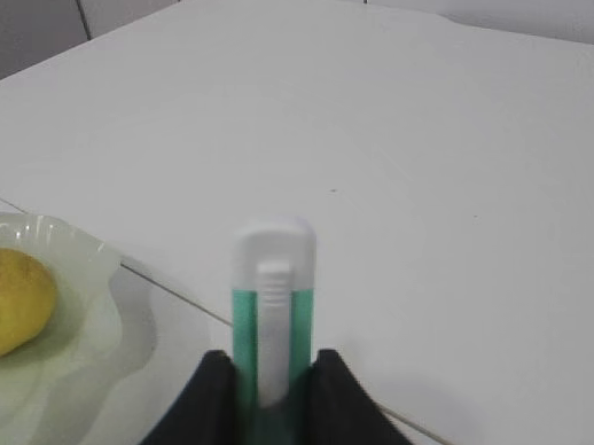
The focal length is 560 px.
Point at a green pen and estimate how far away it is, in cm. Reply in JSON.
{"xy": [274, 254], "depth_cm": 10.2}
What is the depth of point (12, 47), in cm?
118.5
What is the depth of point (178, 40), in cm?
79.2
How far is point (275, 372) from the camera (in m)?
0.11
